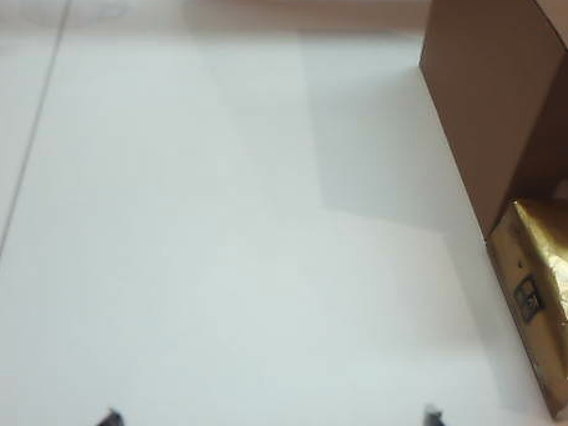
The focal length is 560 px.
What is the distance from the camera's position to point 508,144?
1.258ft

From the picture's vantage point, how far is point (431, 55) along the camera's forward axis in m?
0.546

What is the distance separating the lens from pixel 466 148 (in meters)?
0.463

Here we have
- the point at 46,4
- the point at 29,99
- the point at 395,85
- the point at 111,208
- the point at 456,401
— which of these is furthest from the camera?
the point at 46,4

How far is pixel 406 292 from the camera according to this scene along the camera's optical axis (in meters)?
0.404

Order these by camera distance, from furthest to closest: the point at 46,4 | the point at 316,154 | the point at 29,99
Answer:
the point at 46,4 > the point at 29,99 > the point at 316,154

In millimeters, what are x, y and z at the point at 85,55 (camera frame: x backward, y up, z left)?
(-577, 155, 195)

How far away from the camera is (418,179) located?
1.573 ft

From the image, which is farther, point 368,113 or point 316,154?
point 368,113

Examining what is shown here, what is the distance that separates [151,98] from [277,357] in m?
0.287

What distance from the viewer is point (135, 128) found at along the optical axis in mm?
510

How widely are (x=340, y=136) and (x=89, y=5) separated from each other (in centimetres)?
33.0

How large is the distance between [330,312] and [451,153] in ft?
0.669

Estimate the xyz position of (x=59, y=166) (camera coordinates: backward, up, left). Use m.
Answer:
(-0.476, 0.037, 0.181)

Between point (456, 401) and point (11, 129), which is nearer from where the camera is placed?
point (456, 401)

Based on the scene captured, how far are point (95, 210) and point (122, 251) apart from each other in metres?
0.048

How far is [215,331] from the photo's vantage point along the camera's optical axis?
38.1cm

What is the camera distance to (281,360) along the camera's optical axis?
1.209ft

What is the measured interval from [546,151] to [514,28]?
8.4cm

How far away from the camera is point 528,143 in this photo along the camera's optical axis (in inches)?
14.02

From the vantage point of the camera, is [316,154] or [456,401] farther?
[316,154]

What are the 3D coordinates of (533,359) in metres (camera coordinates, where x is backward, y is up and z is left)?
(-0.360, -0.095, -0.162)

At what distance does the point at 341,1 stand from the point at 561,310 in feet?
1.531
